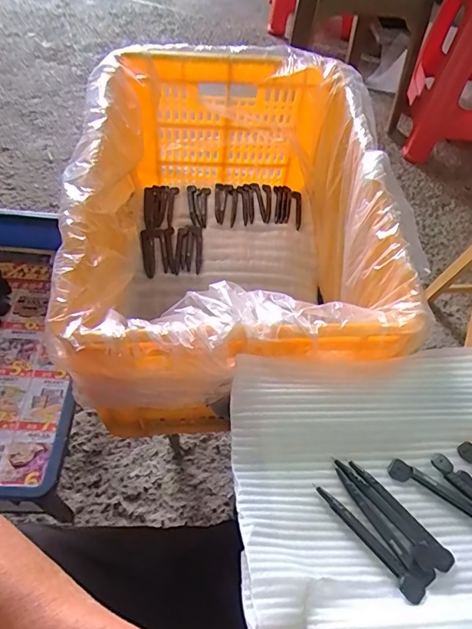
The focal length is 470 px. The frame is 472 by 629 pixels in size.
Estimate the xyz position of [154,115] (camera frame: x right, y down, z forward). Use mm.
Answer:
(-123, -300, 709)

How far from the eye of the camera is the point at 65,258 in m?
0.458

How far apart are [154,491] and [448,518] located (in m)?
0.629

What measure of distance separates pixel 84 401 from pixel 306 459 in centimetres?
27.4

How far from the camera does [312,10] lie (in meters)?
1.270

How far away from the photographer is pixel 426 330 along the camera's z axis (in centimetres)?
44.2

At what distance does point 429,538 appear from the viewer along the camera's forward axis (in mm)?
354

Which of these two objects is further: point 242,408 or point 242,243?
point 242,243

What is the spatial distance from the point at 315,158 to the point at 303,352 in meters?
0.408

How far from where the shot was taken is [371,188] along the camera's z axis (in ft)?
1.766

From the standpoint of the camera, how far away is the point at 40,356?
2.225 feet

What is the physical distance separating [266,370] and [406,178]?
1239 millimetres

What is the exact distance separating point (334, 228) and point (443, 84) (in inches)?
36.34

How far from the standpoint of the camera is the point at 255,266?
2.403ft

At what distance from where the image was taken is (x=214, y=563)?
0.439 m

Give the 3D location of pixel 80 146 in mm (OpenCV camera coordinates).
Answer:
(-180, -195, 546)

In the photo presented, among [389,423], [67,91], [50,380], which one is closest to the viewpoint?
[389,423]

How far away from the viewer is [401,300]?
459 millimetres

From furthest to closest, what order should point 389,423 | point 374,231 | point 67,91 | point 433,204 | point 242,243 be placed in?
point 67,91 → point 433,204 → point 242,243 → point 374,231 → point 389,423

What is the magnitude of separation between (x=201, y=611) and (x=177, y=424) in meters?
0.237

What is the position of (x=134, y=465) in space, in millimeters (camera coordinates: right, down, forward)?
(-196, 292, 908)

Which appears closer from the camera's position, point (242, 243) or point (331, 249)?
point (331, 249)

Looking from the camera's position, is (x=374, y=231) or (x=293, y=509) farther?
(x=374, y=231)
